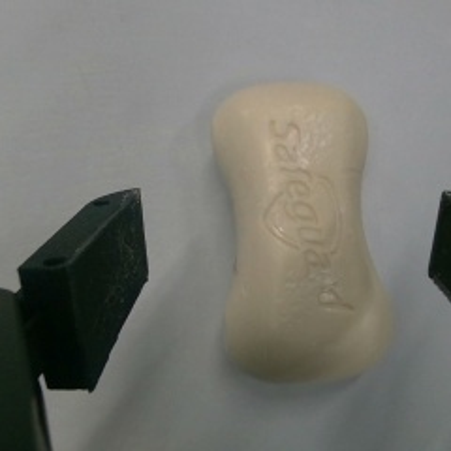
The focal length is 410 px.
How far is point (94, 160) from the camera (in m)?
0.141
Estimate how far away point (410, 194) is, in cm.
15.4
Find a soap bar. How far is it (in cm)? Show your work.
Pixel: (309, 314)
Edge pixels: (293, 82), (312, 380)
Size in the image = sqrt((312 - 293)^2 + (380 - 82)^2) = 299 px
True size ≈ 8.8 cm
Depth = focal length * true size / size in the image = 410 * 8.8 / 299 = 12.1 cm
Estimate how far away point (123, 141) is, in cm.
14.4
